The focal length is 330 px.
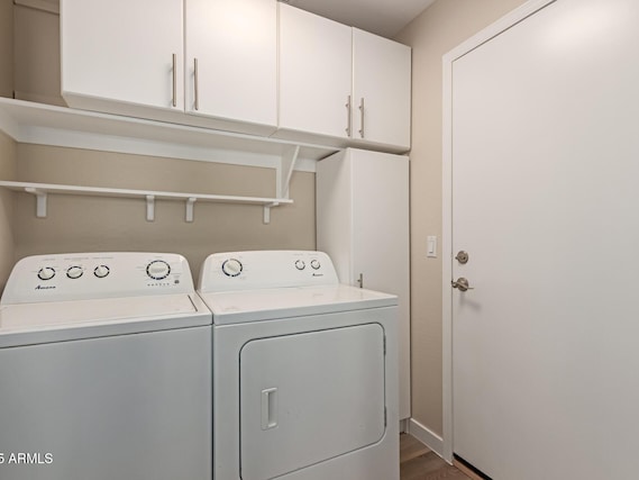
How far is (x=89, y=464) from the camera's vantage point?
978 millimetres

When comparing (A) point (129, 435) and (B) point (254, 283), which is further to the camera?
(B) point (254, 283)

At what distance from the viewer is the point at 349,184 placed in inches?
73.8

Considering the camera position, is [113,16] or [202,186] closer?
[113,16]

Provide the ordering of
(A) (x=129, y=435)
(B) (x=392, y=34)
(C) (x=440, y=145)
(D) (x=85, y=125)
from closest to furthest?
(A) (x=129, y=435) → (D) (x=85, y=125) → (C) (x=440, y=145) → (B) (x=392, y=34)

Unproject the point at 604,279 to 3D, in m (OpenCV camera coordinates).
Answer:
(1.02, 0.14, 1.15)

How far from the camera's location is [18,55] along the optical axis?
1547 millimetres

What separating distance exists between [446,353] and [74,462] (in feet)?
5.30

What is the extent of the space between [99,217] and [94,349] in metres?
0.90

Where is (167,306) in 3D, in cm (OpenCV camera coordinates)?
(-55, 24, 123)

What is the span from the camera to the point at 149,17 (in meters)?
1.39

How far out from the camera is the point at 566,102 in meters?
1.26

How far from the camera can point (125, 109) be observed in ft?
4.71

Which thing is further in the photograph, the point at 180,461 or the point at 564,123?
the point at 564,123

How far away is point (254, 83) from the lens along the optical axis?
1588mm

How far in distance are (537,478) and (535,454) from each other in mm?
95

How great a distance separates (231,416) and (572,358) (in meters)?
1.29

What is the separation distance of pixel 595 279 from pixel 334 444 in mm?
1161

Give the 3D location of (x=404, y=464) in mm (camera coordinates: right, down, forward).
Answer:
(459, 1201, 1759)

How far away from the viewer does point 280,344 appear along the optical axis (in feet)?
3.96

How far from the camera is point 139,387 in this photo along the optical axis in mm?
1027

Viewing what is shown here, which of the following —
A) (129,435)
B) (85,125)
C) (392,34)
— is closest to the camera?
(129,435)

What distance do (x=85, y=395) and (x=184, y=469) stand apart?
386mm
